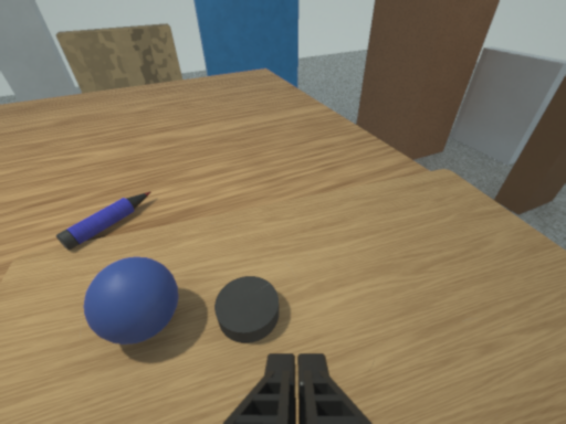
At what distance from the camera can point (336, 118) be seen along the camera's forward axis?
0.501 metres

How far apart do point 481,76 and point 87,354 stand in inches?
101.80

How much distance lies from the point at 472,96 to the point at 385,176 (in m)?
2.293

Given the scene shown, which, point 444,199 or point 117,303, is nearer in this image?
point 117,303

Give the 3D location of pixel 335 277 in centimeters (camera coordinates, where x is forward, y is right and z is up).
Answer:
(24.0, 4.4, -5.5)

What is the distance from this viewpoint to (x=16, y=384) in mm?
182

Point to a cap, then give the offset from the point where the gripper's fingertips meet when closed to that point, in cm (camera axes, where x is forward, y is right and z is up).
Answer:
(247, 309), offset (10.0, -3.0, -0.9)

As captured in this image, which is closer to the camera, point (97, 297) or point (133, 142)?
point (97, 297)

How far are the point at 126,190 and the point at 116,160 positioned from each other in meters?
0.086

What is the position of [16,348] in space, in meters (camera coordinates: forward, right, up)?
(0.200, -0.186, -0.095)

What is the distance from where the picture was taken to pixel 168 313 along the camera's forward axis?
18.8 centimetres

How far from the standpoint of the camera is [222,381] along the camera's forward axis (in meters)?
0.181

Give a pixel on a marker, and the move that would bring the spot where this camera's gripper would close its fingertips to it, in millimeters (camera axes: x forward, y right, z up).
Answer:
(100,221), offset (178, -184, 51)

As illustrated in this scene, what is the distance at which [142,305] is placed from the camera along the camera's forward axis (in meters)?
0.173

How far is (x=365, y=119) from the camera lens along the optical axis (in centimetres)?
228.8

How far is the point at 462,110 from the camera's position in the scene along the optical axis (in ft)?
7.203

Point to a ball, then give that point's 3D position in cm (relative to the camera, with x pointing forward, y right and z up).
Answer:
(130, 300), at (17.0, -9.0, -5.3)

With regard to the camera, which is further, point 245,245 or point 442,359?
point 245,245

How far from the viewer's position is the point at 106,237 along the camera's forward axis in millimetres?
282

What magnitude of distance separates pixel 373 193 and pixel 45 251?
1.108 ft
